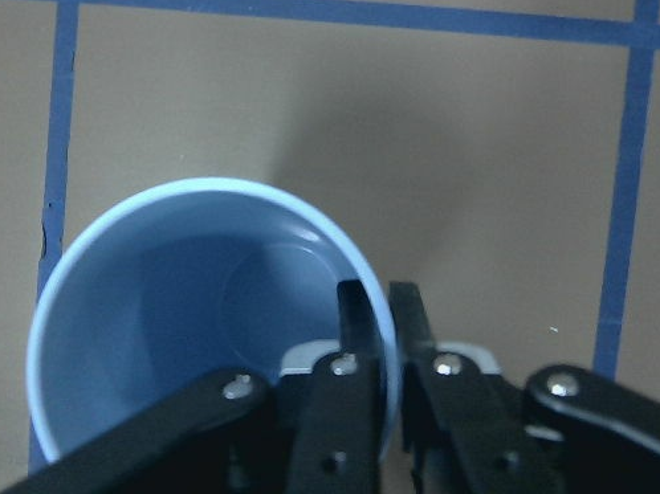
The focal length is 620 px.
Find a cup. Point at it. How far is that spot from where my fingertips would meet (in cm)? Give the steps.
Where the fingertips would meet: at (380, 324), depth ≈ 15.9 cm
Cup: at (202, 276), depth ≈ 22.4 cm
Forward = object depth - fingertip depth = 22.4 - 15.9 = 6.5 cm
Right of the fingertips ≈ -6.0 cm
Down from the fingertips ≈ -0.2 cm
Distance = √(forward² + right² + down²) = √(6.5² + (-6.0)² + (-0.2)²) = 8.8 cm
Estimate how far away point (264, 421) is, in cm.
9.8
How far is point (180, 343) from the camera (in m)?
0.214
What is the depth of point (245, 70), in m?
0.254
